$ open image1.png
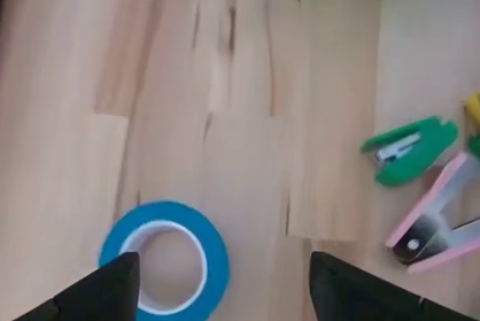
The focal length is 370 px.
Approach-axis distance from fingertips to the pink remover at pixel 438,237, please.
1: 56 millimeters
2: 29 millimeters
1
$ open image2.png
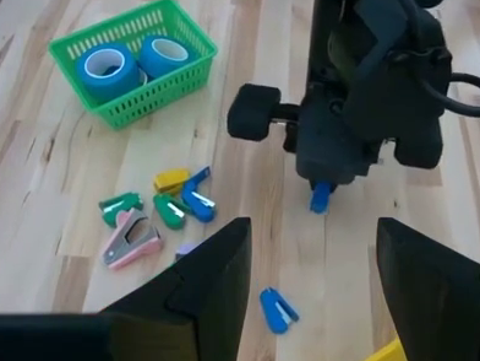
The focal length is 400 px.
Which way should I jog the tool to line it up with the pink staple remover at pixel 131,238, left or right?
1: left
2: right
1
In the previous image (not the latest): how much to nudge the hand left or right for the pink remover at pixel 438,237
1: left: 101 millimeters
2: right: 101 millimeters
2
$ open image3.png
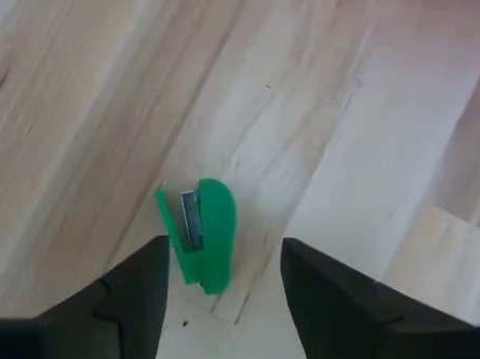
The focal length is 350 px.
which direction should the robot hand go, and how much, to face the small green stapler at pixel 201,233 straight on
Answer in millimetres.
left: 8 millimeters and up: 0 millimeters
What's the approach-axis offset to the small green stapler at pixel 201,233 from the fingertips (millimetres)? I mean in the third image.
11 millimeters
